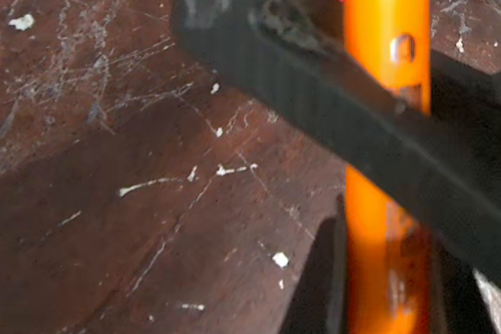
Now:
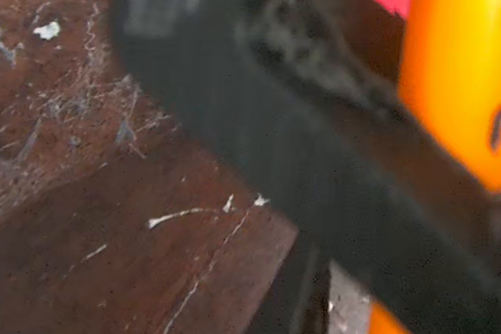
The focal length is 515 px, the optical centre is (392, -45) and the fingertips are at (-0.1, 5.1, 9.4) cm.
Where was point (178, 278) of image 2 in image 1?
[147, 240]
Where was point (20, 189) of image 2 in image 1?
out of view
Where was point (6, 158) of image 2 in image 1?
out of view
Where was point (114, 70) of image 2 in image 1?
[85, 57]
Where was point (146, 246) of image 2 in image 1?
[117, 212]
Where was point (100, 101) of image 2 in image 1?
[72, 84]
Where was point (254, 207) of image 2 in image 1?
[216, 177]
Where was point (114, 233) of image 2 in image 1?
[87, 201]
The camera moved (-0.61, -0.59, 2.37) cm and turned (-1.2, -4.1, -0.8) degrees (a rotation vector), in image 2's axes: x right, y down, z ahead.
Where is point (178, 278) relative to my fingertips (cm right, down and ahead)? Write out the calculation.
Match in image 1: (147, 240)
Lens distortion: small
Without the rotation = (147, 240) rotated by (1.2, 4.1, 0.8) degrees = (189, 215)
Disparity in y = 215 − 278 = -63 px
Pixels from centre = 215 − (-45) = 260 px
Depth = (focal length × move down − pixels from centre × move ahead) ÷ disparity = (515 × (-0.59) − 260 × 2.37) ÷ (-63) = (-303.85 − 616.2) ÷ (-63) = -920.05 ÷ (-63) = 14.6 cm
Right of the camera ≈ -6.1 cm
Down from the camera ≈ 8.6 cm
Offset = (right, down, depth) − fingertips = (-6.1, 8.6, 14.6) − (-0.1, 5.1, 9.4) = (-6.0, 3.5, 5.2) cm
Between the fingers? no
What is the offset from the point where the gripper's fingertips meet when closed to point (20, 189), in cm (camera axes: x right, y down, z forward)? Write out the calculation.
Match in image 1: out of view, so can't triangulate
Depth ≈ 14.0 cm
Right of the camera ≈ -10.2 cm
Down from the camera ≈ 6.0 cm
Offset = (right, down, depth) − fingertips = (-10.2, 6.0, 14.0) − (-0.1, 5.1, 9.4) = (-10.1, 0.9, 4.6) cm
Between the fingers? no
